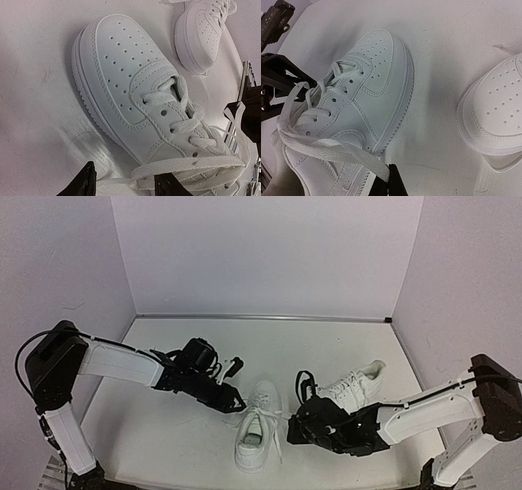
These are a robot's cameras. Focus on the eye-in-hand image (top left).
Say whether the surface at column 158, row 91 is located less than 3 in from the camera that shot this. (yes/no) no
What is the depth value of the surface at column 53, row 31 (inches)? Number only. 5.0
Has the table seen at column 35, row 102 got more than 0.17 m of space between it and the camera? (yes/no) no
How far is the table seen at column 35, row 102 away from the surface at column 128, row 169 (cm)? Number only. 12.7
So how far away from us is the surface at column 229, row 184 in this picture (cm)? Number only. 7.5
